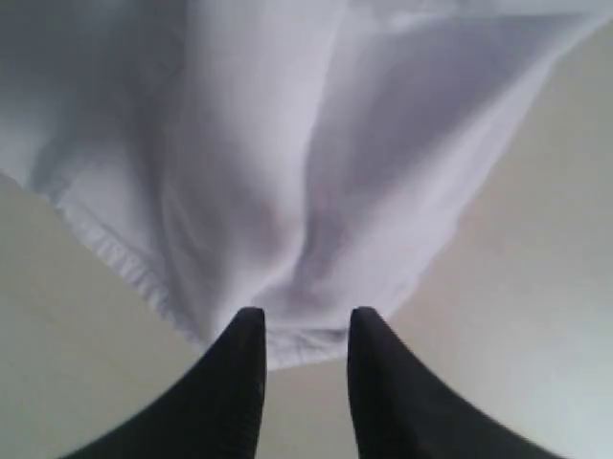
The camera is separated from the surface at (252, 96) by 14.5 centimeters.
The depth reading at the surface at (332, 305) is 16.7 centimeters.
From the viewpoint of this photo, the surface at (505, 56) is 14.3 centimeters away.
